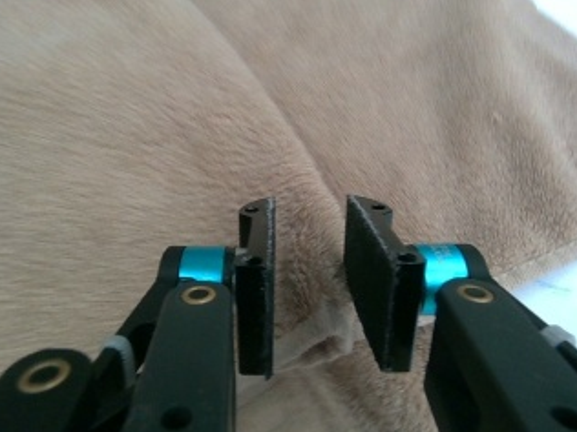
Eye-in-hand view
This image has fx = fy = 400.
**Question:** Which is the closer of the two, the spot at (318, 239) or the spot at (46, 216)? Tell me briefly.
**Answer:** It looks like the spot at (318, 239) is nearer.

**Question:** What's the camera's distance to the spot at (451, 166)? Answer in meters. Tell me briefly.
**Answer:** I'd estimate 0.167m.

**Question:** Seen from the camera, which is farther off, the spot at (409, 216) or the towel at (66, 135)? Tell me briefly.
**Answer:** The farther one is the towel at (66, 135).

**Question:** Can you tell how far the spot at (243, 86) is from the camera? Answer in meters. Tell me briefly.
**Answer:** I'd say 0.186m.

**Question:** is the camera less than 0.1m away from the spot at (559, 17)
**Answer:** No.

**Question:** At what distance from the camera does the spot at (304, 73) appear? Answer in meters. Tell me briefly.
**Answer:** I'd estimate 0.199m.

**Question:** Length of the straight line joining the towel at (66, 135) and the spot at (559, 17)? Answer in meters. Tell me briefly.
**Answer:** Around 0.246m.

